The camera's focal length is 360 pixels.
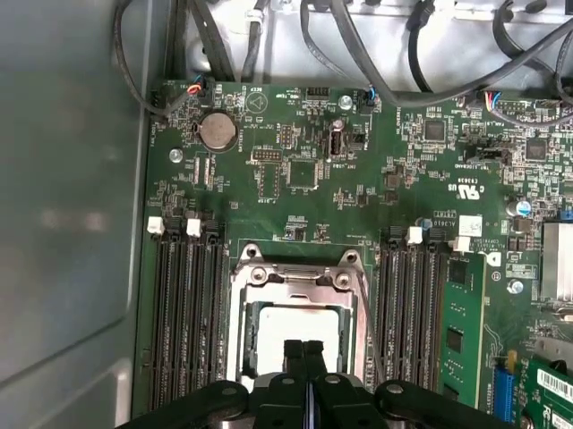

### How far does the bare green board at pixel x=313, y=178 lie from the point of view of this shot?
0.201 m.

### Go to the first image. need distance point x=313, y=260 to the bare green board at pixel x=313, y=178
0.046 m.

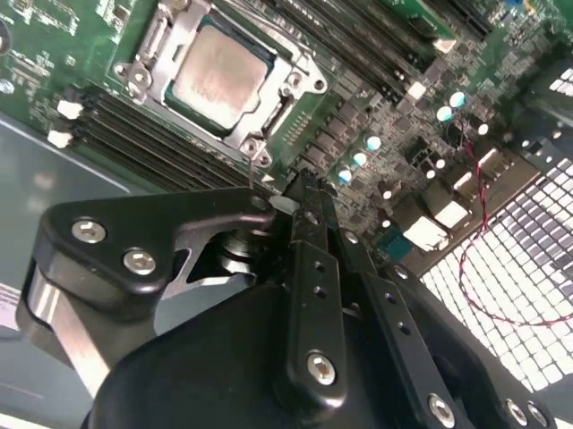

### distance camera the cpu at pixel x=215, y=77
0.188 m.

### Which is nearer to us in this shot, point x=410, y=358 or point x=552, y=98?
Point x=410, y=358.

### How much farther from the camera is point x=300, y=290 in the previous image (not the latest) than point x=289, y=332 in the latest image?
0.125 m.

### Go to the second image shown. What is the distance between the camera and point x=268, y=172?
0.226 m.

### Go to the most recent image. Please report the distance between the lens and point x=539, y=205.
0.176 m.

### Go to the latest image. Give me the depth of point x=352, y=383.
0.070 m.

